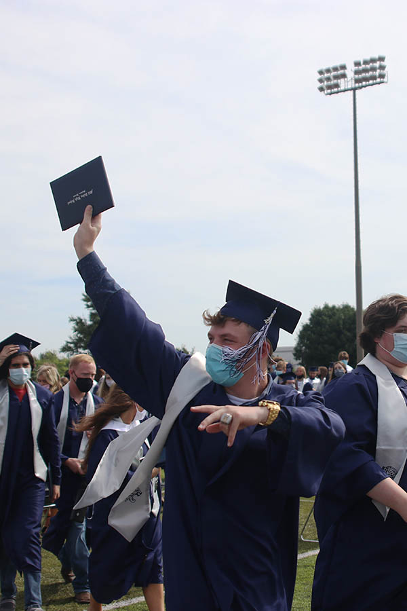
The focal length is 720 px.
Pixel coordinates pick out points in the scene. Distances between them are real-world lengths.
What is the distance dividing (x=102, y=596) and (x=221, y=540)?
2.72 meters

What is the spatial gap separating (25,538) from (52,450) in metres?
0.91

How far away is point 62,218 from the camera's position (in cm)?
318

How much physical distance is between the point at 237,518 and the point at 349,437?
0.86m

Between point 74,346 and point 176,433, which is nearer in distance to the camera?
point 176,433

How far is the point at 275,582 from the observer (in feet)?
9.62

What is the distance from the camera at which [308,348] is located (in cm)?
5969

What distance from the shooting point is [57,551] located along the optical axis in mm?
7012

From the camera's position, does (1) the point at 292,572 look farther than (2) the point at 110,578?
No

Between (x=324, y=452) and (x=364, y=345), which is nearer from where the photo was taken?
(x=324, y=452)

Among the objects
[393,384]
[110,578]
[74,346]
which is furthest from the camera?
[74,346]

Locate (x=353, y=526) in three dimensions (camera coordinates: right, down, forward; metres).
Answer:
(0.72, 1.06, 3.46)

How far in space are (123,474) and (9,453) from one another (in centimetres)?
241

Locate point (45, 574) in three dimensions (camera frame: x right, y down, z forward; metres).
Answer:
(-1.65, 2.80, 7.48)

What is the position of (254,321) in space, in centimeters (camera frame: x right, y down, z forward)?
(22, 7, 317)

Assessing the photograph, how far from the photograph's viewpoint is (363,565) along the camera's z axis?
3.37m

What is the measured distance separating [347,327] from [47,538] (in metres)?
53.2

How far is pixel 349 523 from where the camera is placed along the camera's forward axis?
11.4ft

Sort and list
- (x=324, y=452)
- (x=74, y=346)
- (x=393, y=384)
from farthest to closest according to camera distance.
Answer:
(x=74, y=346) → (x=393, y=384) → (x=324, y=452)

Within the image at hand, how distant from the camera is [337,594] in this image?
339 cm

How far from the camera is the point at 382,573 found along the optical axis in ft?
11.0

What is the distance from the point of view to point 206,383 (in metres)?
3.14

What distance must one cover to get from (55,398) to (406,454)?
482 cm
